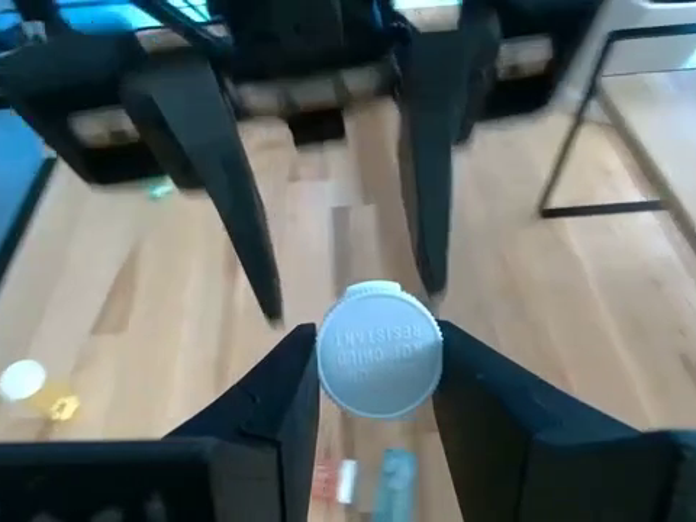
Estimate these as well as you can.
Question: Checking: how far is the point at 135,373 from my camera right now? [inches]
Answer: about 14.7 inches

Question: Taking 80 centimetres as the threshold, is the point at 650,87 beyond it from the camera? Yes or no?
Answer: no

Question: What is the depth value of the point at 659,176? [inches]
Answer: about 11.3 inches

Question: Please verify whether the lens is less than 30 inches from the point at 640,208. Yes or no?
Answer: yes

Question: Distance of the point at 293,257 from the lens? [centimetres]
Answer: about 44.0 centimetres

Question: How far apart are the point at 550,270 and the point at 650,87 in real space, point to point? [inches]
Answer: about 6.3 inches

